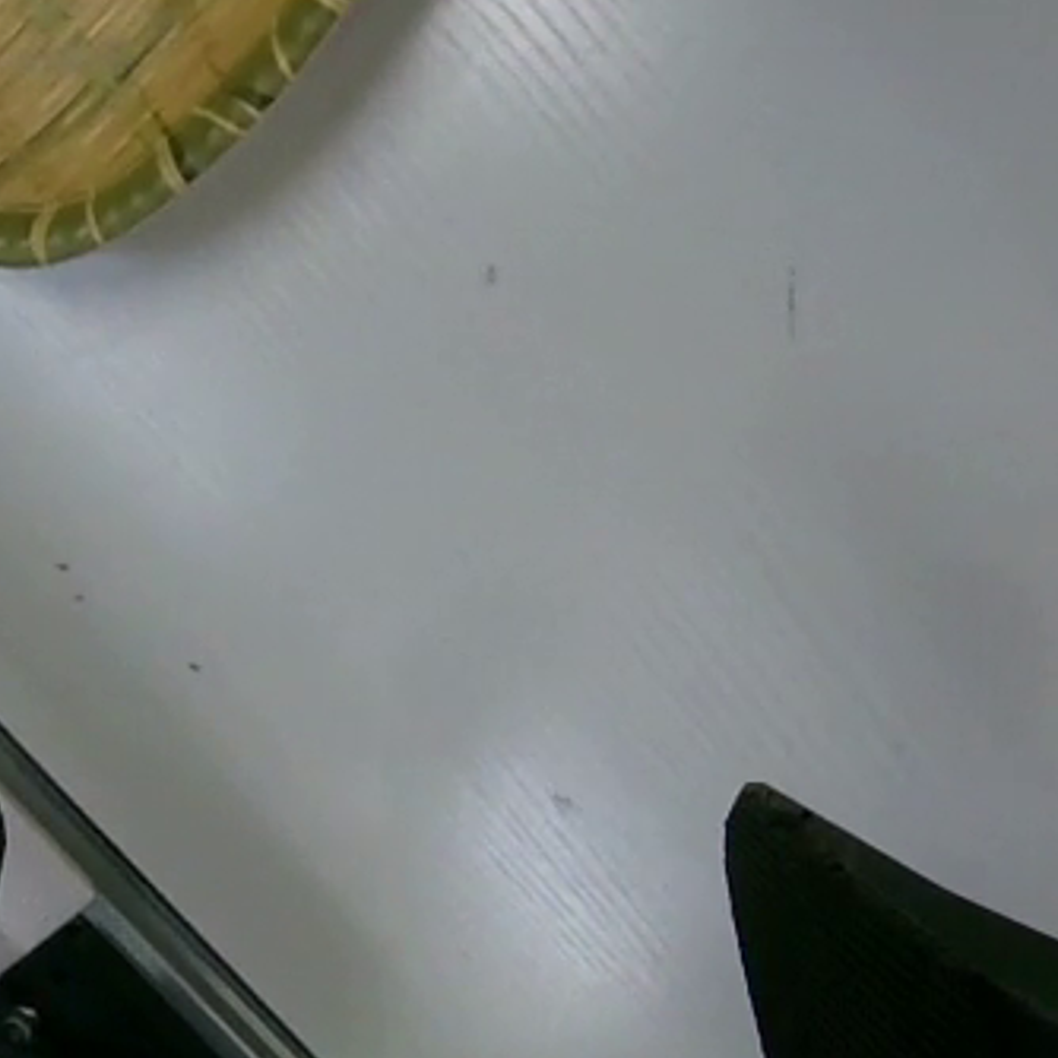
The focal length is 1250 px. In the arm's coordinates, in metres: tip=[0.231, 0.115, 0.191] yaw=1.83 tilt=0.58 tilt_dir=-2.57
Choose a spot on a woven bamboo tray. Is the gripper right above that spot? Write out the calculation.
Woven bamboo tray: at (17, 68)
Going straight down, the gripper lands at: (533, 505)
Gap right in the image ≈ -0.125 m
Gap up in the image ≈ 0.105 m
Image right, in the arm's axes = (cos(yaw), sin(yaw)) = (cos(1.83), sin(1.83)) = (-0.256, 0.967)
Image up, in the arm's axes = (-sin(yaw), cos(yaw)) = (-0.967, -0.256)
Move = gap right * image right + gap up * image up = -0.125 * (-0.256, 0.967) + 0.105 * (-0.967, -0.256) = (-0.070, -0.148) m
New position = tip + move = (0.231, 0.115) + (-0.070, -0.148) = (0.161, -0.033) m
Distance to move = sqrt((-0.070)^2 + (-0.148)^2) = 0.164 m
Lined up (within 0.02 m)? 0.164 >= 0.02, so no
